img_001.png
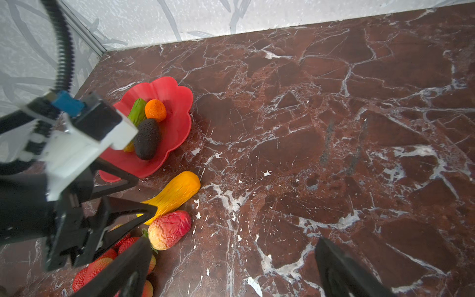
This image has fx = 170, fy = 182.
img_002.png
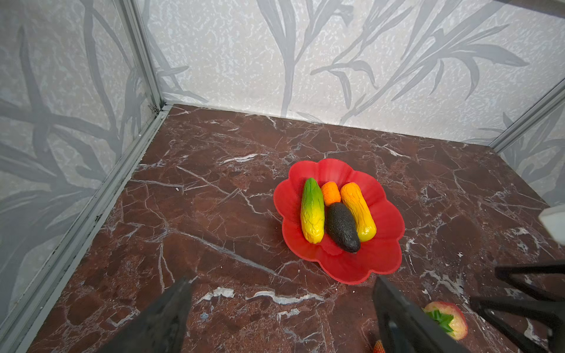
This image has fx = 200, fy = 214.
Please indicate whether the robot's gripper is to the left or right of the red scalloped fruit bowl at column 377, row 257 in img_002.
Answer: left
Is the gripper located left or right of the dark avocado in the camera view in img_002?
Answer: left
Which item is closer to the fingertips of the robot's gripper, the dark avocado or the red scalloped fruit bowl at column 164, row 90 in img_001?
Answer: the dark avocado
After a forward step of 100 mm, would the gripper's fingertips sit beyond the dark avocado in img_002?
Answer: no
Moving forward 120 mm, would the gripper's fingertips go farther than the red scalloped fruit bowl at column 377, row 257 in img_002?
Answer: no
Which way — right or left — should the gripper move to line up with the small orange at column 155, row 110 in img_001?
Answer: left
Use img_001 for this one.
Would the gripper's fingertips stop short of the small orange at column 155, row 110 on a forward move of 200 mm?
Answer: yes
